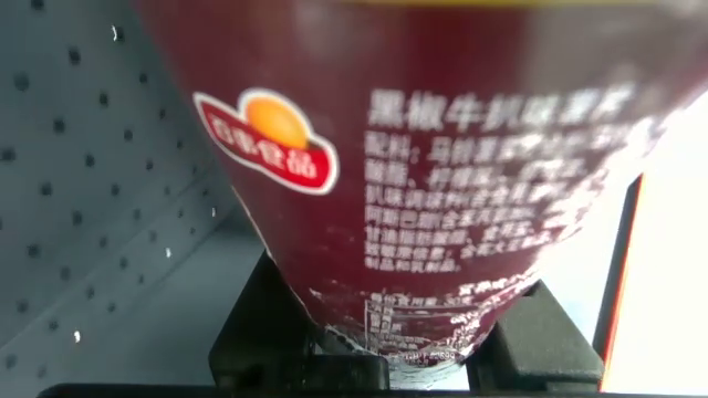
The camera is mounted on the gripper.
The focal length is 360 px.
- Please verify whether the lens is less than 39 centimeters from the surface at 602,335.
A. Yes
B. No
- A.
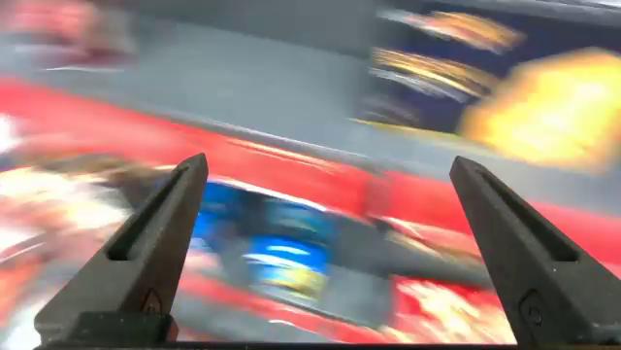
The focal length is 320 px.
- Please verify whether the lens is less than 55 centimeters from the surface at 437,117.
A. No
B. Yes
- B.
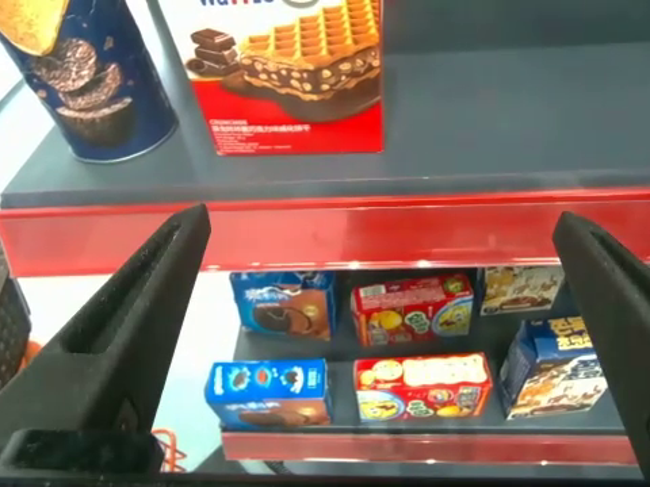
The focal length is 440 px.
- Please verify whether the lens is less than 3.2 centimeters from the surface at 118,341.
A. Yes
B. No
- B.
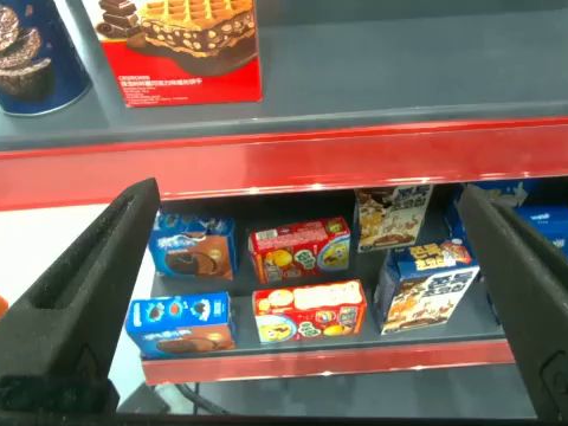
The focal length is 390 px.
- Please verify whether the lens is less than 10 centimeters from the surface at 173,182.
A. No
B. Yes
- A.
